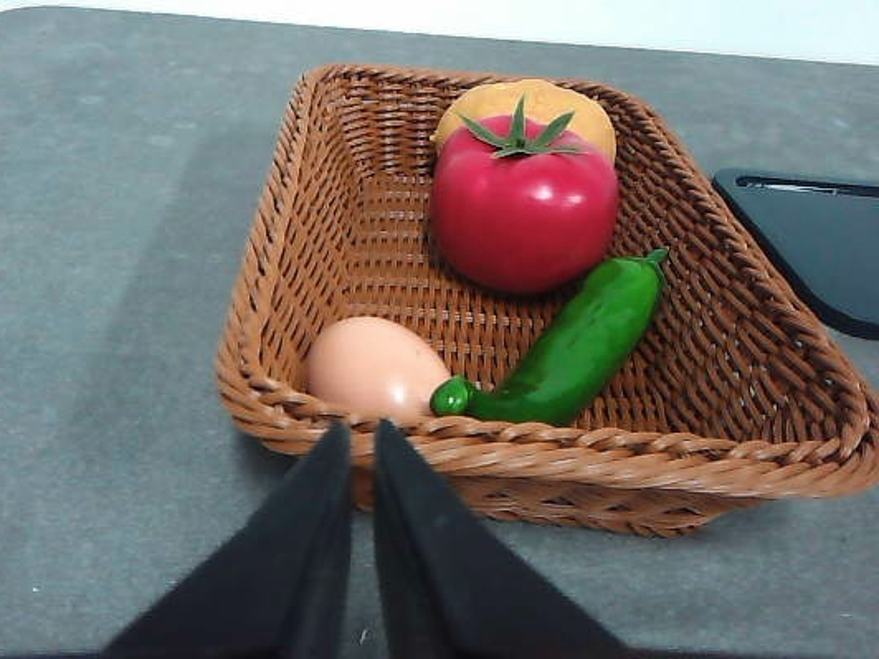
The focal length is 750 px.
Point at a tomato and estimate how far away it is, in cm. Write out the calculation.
Position in the image: (526, 208)
Opposite edges: (435, 173), (613, 228)
Size in pixels = sqrt((613 - 435)^2 + (228 - 173)^2) = 186 px
Actual size ≈ 7.9 cm
Distance from the camera = focal length * actual size / size in pixels = 750 * 7.9 / 186 = 31.9 cm
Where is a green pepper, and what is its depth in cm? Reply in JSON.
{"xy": [575, 346], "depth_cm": 27.6}
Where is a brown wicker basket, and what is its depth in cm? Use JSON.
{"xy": [316, 195], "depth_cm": 33.9}
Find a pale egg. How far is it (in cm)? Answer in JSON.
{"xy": [377, 369], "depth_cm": 24.1}
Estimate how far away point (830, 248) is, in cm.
42.1
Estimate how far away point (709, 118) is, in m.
0.590
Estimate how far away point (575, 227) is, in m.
0.302
